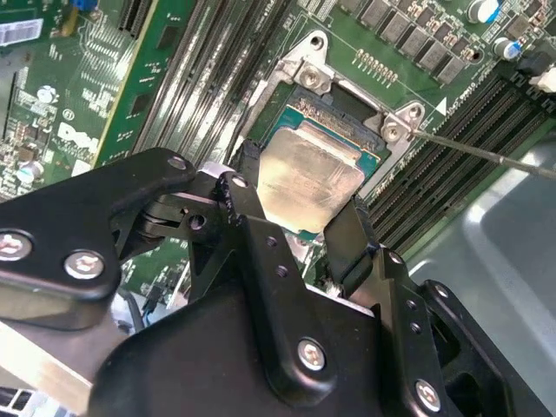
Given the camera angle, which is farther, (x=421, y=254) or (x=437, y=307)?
(x=421, y=254)

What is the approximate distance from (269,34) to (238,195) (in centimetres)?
7.8

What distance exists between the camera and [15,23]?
0.10m

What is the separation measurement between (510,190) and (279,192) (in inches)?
4.84

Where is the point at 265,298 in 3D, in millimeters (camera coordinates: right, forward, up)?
(-2, 69, -18)

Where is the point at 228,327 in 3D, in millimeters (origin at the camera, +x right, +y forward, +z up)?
(-9, 66, -23)

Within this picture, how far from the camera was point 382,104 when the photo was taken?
0.16 m

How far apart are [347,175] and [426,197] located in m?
0.07

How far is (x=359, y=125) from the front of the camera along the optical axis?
0.530 ft

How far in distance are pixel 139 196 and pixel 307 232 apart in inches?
3.54

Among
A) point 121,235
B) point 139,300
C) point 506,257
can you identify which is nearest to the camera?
point 121,235

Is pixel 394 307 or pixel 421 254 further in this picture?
pixel 421 254

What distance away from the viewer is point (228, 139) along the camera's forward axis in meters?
0.17

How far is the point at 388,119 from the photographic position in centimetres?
15.6

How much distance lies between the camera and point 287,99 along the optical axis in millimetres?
155

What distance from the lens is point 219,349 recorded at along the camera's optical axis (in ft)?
0.20

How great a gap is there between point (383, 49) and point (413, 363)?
4.89 inches

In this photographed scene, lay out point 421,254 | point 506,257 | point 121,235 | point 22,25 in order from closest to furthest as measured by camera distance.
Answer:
point 121,235, point 22,25, point 506,257, point 421,254

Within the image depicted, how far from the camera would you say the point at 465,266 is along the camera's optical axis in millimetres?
176

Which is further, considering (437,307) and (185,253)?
(185,253)

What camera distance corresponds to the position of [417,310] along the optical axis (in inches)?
3.65

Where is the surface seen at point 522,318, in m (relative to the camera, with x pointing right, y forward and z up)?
(0.102, 0.141, -0.046)
